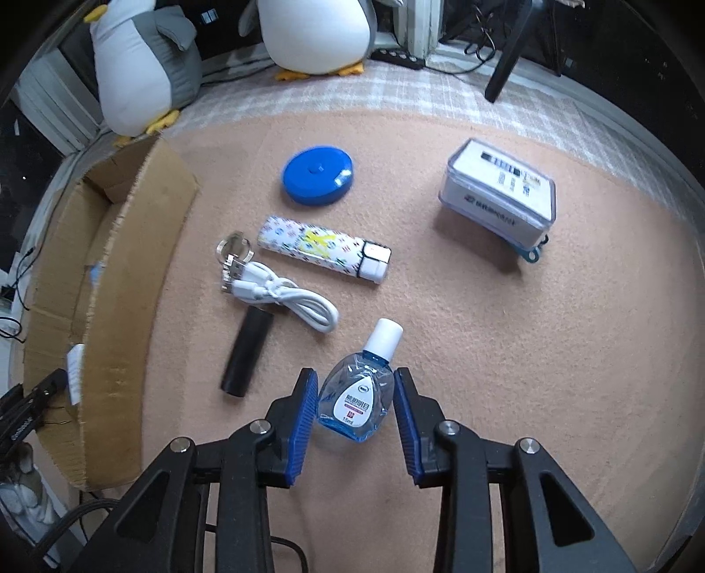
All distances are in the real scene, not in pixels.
[request] distance between point (436, 93) and point (528, 246)? Reply in plain English.
[reply] 0.200 meters
[request] distance between point (234, 326) and point (283, 274)? Reply in plain English.
[reply] 0.045 meters
[request] distance between point (191, 420) and point (269, 187)? Reply in plain English.
[reply] 0.173 meters
